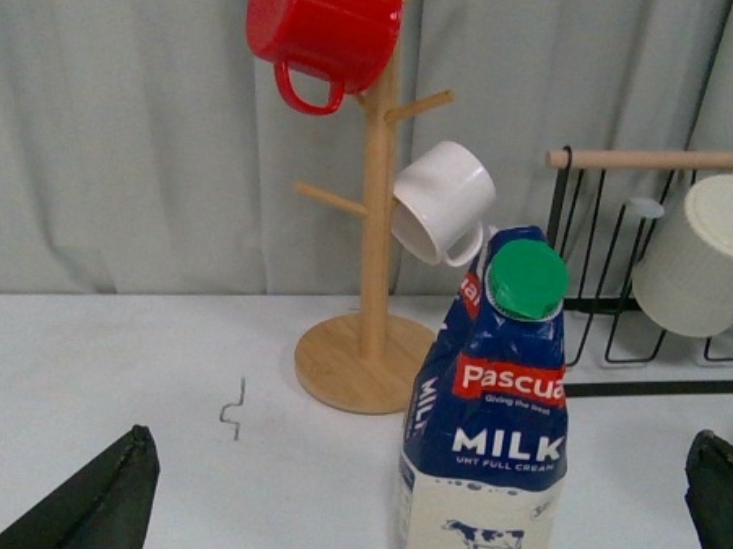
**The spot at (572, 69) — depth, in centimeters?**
51.1 cm.

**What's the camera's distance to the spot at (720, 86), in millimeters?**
521 mm.

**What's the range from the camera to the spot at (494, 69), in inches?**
19.4 in.

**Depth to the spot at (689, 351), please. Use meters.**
0.553 m.

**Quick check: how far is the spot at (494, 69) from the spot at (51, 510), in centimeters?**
47.5 cm.

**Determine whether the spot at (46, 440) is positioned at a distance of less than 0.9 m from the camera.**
Yes.

